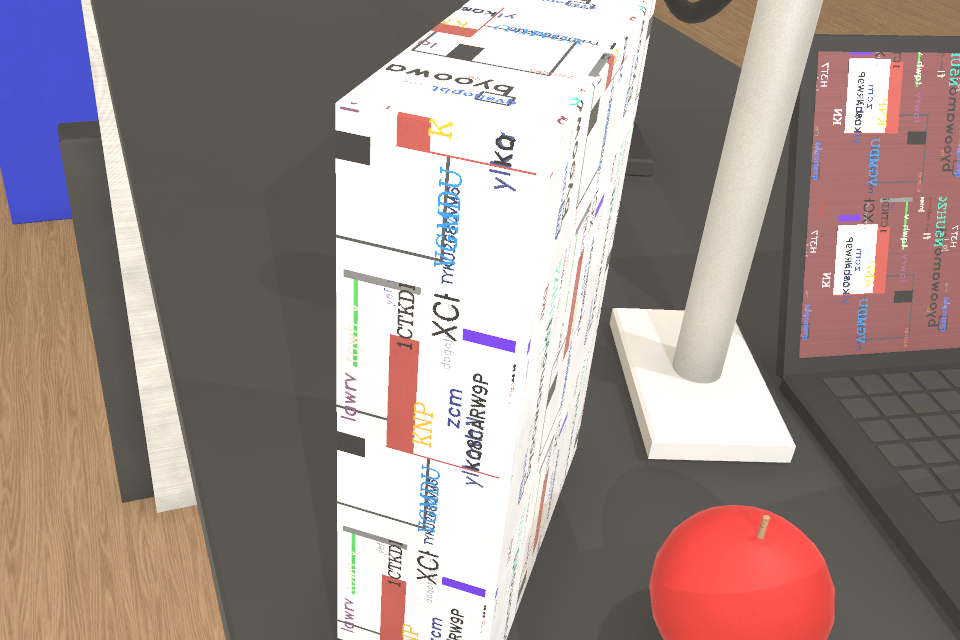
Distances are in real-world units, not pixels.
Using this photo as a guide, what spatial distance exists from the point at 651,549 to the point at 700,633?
0.288 ft

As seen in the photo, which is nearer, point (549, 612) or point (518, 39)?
point (518, 39)

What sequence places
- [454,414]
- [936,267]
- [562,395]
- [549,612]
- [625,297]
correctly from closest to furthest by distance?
[454,414], [562,395], [549,612], [936,267], [625,297]

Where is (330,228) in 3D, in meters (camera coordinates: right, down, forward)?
(-0.104, -0.064, 0.668)

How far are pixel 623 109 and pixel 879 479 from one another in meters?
0.25

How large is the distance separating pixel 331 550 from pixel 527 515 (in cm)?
10.9

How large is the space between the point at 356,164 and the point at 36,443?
1664 mm

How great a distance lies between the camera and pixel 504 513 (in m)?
0.31

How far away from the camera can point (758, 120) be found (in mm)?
442

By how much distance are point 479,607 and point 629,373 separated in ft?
0.76

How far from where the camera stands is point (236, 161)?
744 millimetres

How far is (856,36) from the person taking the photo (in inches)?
20.17

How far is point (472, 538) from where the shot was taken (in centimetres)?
31.6

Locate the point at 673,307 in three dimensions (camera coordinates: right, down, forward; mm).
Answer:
(124, -8, 617)

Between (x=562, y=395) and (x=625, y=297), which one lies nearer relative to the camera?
(x=562, y=395)

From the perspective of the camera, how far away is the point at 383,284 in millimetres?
274

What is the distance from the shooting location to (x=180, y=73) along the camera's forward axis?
35.03 inches

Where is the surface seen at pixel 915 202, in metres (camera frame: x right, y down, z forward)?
(0.244, -0.066, 0.540)

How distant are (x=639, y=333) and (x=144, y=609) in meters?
1.14

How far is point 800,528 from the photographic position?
0.46m

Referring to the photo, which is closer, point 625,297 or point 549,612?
point 549,612

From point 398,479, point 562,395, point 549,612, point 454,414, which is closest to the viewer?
point 454,414

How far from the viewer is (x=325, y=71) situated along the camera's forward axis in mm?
924
